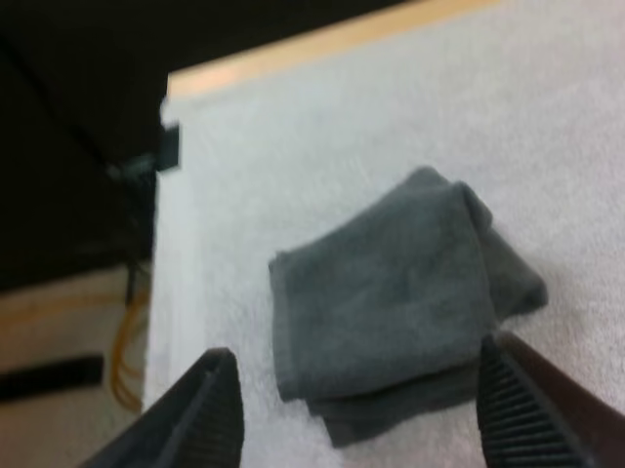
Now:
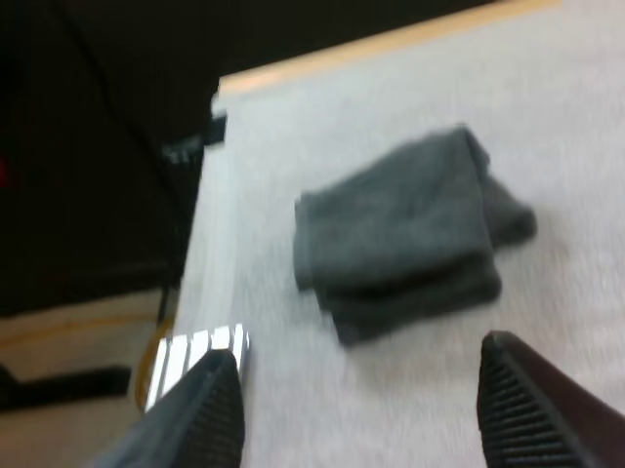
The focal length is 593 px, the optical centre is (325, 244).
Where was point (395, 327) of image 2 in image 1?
[394, 422]
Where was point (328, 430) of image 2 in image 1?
out of view
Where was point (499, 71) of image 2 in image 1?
[490, 74]
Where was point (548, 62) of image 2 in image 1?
[545, 63]
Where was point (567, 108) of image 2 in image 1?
[571, 127]
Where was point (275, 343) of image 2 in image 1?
[259, 440]
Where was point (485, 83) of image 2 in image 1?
[475, 90]
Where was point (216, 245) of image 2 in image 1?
[181, 304]
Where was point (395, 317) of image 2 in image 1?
[394, 415]
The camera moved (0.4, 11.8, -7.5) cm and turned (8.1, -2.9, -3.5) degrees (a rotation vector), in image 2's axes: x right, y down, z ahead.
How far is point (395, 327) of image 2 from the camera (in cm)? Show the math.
Same point in image 1: (394, 422)
Lens distortion: small
Corrected for the turn = (394, 422) rotated by (-8.1, 2.9, 3.5) degrees = (415, 525)
Shift in y = 525 − 327 = 198 px
Pixels from centre = 525 − 244 = 281 px
Depth = (focal length × move down − pixels from centre × move ahead) ÷ shift = (593 × 11.8 − 281 × (-7.5)) ÷ 198 = (6997.4 − (-2107.5)) ÷ 198 = 9104.9 ÷ 198 = 46.0 cm
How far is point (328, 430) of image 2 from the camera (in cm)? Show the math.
Same point in image 1: out of view, so can't triangulate
Depth ≈ 42.2 cm
